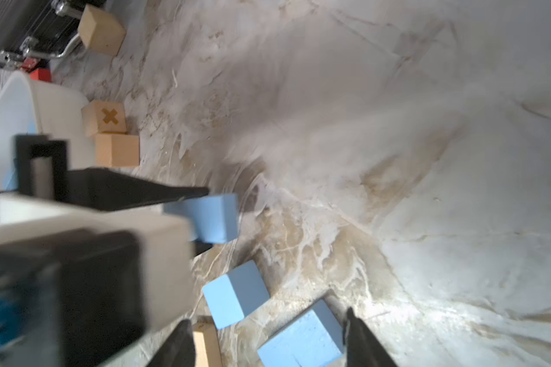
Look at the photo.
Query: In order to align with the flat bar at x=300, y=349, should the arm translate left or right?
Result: right
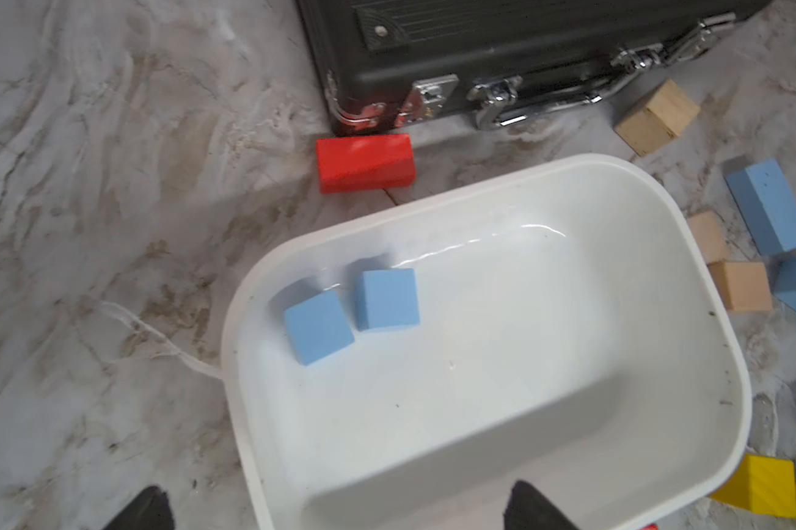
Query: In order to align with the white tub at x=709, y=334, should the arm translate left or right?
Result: right
